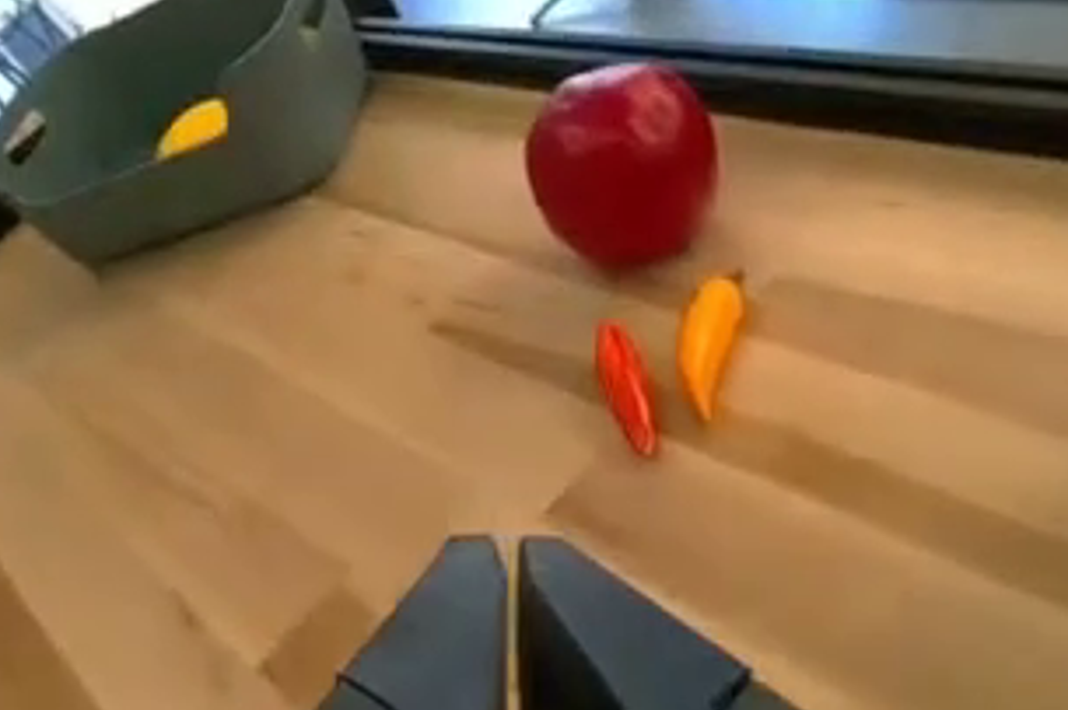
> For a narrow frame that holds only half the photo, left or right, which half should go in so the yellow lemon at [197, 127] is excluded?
right
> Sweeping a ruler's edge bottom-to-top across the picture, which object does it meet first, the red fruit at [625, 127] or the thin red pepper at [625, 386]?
the thin red pepper
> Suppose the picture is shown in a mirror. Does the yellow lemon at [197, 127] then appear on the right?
yes
